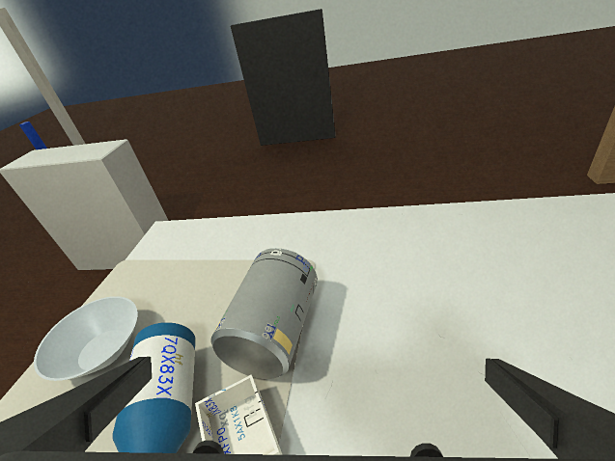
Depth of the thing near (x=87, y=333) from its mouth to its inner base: 0.029 metres
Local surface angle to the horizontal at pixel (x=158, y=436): 49 degrees
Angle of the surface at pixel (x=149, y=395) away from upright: 76 degrees
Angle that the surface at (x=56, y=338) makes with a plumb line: 38 degrees
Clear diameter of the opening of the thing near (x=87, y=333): 0.098 metres
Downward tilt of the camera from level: 37 degrees
